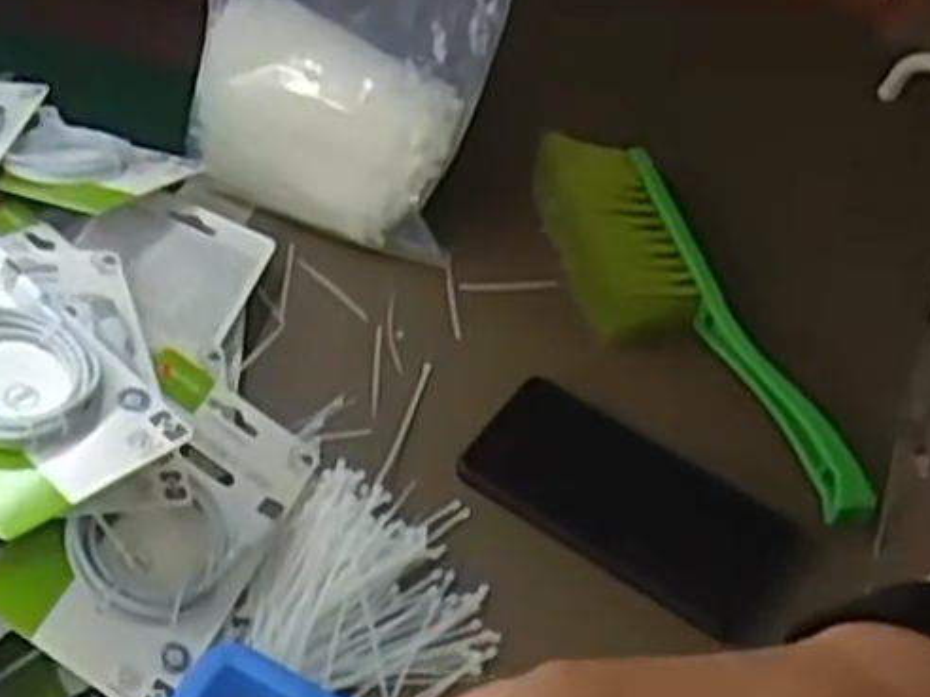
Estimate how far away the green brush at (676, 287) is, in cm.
70.9
